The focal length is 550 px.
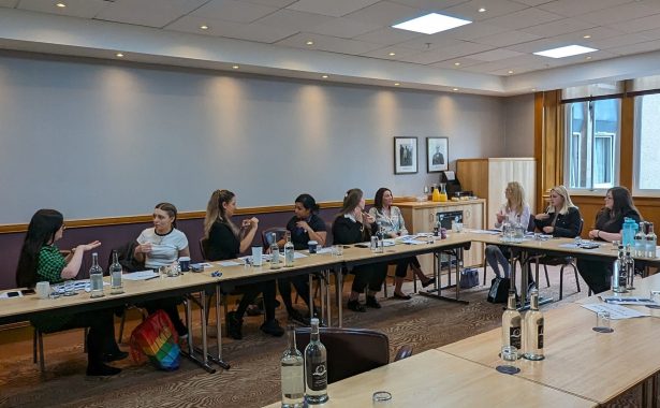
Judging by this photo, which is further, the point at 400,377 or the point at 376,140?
the point at 376,140

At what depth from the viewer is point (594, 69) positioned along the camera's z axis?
7395 mm

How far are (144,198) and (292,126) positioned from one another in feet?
6.53

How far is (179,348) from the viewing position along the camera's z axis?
14.3 ft

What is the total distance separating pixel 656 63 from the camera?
6.81 metres

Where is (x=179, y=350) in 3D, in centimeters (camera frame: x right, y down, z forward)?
(-118, 115, 428)

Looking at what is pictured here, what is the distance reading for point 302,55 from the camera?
623cm

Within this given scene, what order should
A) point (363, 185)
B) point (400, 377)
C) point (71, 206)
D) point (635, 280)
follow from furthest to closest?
1. point (363, 185)
2. point (71, 206)
3. point (635, 280)
4. point (400, 377)

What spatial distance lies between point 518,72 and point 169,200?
5.40m

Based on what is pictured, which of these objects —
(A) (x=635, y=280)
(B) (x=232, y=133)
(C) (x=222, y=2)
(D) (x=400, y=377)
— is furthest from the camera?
(B) (x=232, y=133)

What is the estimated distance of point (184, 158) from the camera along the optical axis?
233 inches

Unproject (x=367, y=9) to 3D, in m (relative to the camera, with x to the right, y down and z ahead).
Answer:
(0.32, -1.67, 4.70)

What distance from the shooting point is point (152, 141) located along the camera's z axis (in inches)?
224

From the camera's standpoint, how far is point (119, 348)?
4629 mm

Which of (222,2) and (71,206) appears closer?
(222,2)

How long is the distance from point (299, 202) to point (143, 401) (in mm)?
2438

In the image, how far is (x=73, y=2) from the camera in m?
4.34

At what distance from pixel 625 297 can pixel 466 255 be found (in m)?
4.66

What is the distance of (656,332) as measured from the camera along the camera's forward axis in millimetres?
2434

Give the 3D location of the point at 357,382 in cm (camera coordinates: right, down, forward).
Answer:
(10, 63, 194)

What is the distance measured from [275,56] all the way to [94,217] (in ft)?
8.35

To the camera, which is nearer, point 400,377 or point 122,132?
point 400,377

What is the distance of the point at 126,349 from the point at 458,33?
4387mm
